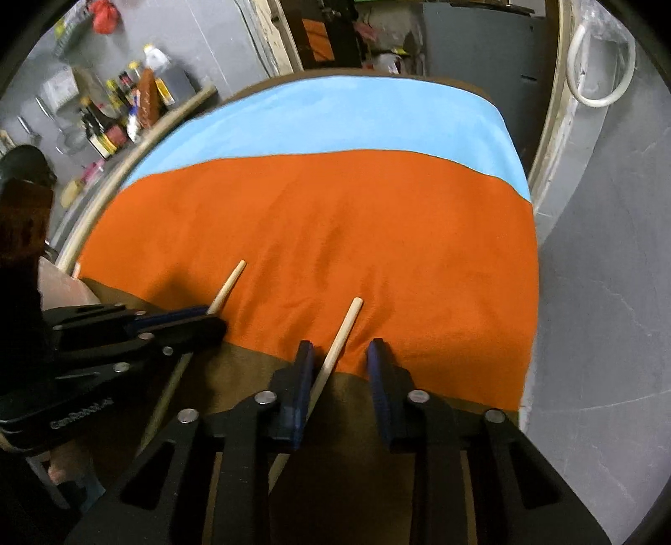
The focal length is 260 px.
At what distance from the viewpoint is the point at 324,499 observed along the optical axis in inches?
3.40

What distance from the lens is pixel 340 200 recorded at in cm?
16.2

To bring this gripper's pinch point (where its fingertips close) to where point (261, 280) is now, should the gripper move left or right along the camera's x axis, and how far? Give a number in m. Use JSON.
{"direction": "left", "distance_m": 0.046}

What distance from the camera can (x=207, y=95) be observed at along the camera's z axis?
51.9 cm

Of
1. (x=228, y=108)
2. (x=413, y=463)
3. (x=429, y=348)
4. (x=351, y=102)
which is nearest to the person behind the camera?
(x=413, y=463)

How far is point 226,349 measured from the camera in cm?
13.1

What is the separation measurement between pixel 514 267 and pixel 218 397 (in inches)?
7.37

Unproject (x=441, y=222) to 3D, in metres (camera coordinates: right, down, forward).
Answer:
(0.062, -0.036, 0.143)

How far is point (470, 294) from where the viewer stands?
4.78 inches

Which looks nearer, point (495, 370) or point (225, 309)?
point (495, 370)

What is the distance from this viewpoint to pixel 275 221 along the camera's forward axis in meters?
0.17

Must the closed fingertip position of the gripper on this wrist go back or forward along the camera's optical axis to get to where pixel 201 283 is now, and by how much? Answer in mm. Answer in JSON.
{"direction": "forward", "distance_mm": 27}

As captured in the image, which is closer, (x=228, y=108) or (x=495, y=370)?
(x=495, y=370)

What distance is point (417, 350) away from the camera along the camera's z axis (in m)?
0.11

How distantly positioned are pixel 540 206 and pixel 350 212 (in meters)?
0.81

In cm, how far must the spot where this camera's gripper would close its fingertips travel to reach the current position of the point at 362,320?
2.1

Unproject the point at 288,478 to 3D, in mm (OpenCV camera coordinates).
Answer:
(-23, 92, 94)

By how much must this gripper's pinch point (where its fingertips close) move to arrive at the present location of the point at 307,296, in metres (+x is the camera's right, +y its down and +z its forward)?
(-0.017, -0.029, 0.010)

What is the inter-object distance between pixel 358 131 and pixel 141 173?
325 millimetres

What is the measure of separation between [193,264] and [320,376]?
0.399 ft

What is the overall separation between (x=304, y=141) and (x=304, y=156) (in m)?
0.02

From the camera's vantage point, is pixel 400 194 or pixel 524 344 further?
pixel 400 194

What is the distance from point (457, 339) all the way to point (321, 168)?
0.488 feet

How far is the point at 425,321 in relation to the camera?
120mm

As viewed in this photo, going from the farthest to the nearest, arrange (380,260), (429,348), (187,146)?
(187,146), (380,260), (429,348)

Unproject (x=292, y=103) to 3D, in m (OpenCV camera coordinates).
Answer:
(-0.051, -0.200, 0.235)

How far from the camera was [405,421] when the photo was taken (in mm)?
72
